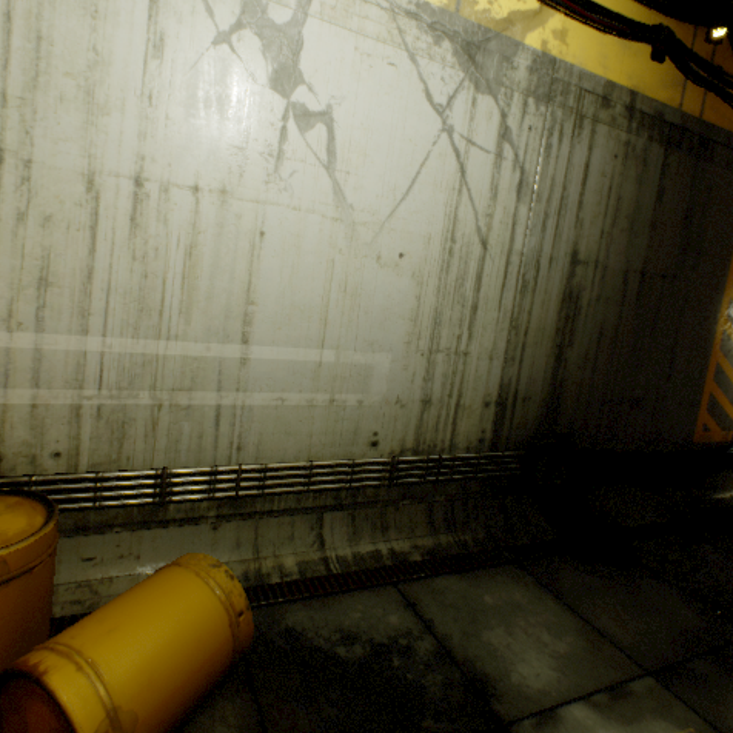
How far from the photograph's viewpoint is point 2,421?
366 centimetres

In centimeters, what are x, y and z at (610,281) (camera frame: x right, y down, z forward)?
(305, -109, 615)

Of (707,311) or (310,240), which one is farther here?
(707,311)

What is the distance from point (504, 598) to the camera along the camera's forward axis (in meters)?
4.87

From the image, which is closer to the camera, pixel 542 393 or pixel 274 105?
pixel 274 105

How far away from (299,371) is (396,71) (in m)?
2.92

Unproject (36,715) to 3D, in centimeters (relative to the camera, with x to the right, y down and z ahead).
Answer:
(-157, 164, 247)

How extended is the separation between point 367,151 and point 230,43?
4.67ft

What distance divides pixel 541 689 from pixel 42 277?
4.74 metres

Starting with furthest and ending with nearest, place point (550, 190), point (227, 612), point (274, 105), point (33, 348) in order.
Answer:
point (550, 190), point (274, 105), point (33, 348), point (227, 612)

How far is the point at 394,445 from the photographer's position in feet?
17.3

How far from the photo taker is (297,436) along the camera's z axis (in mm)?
4759

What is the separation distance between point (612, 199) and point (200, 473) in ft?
18.1

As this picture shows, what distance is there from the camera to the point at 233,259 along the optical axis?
4.09 metres

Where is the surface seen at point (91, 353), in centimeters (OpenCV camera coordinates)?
(-215, -11, 380)

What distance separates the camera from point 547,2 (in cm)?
483

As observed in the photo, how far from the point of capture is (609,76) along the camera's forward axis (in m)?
5.41

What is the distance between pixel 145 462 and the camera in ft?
13.7

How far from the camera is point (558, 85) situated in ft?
16.8

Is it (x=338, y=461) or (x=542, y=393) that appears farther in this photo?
(x=542, y=393)

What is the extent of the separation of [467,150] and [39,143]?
3.73 meters

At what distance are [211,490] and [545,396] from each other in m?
3.98

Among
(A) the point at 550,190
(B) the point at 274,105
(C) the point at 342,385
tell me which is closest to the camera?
(B) the point at 274,105
